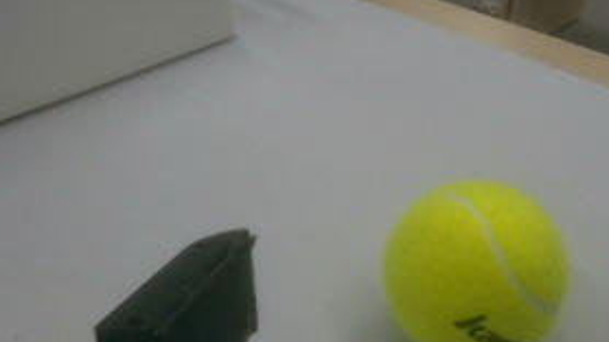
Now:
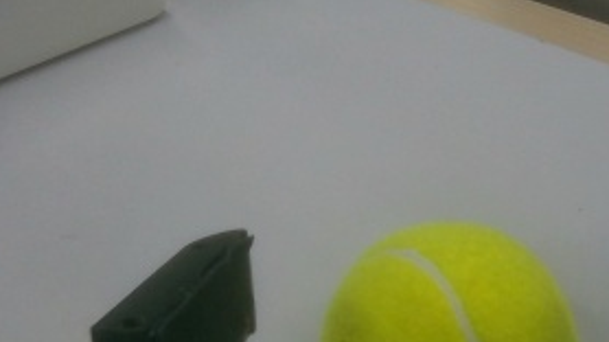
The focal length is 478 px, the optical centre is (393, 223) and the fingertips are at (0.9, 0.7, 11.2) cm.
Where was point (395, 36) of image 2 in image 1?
[428, 59]
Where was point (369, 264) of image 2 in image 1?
[421, 203]
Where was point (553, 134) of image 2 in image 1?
[560, 141]
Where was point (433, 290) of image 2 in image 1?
[468, 214]
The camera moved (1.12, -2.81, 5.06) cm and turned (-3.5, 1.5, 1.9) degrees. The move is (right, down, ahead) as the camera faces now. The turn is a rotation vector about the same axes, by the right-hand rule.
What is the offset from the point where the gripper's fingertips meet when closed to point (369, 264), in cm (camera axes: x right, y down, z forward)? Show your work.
Match in image 1: (421, 203)
Lens distortion: small
With the camera's turn undone = (421, 203) rotated by (3.5, -1.5, -1.9) degrees = (407, 173)
Disparity in y = 173 − 264 = -91 px
Pixels from centre = 173 − 223 = -50 px
Depth = (focal length × move down − pixels from centre × move ahead) ÷ disparity = (478 × (-2.81) − (-50) × 5.06) ÷ (-91) = (-1343.18 − (-253)) ÷ (-91) = -1090.18 ÷ (-91) = 12.0 cm
Right of the camera = (x − centre x) × depth ÷ focal length = (369 − 393) × 12.0 ÷ 478 = -0.6 cm
Down from the camera = (y − centre y) × depth ÷ focal length = (264 − 223) × 12.0 ÷ 478 = 1.0 cm
Offset = (right, down, depth) − fingertips = (-0.6, 1.0, 12.0) − (0.9, 0.7, 11.2) = (-1.5, 0.3, 0.8) cm
Between the fingers? maybe
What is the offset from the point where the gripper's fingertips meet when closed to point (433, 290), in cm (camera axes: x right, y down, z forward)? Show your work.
Match in image 1: (468, 214)
Lens distortion: small
With the camera's turn undone = (468, 214) rotated by (3.5, -1.5, -1.9) degrees = (455, 183)
Disparity in y = 183 − 290 = -107 px
Pixels from centre = 183 − 223 = -40 px
Depth = (focal length × move down − pixels from centre × move ahead) ÷ disparity = (478 × (-2.81) − (-40) × 5.06) ÷ (-107) = (-1343.18 − (-202.4)) ÷ (-107) = -1140.78 ÷ (-107) = 10.7 cm
Right of the camera = (x − centre x) × depth ÷ focal length = (433 − 393) × 10.7 ÷ 478 = 0.9 cm
Down from the camera = (y − centre y) × depth ÷ focal length = (290 − 223) × 10.7 ÷ 478 = 1.5 cm
Offset = (right, down, depth) − fingertips = (0.9, 1.5, 10.7) − (0.9, 0.7, 11.2) = (0.0, 0.8, -0.5) cm
Between the fingers? yes
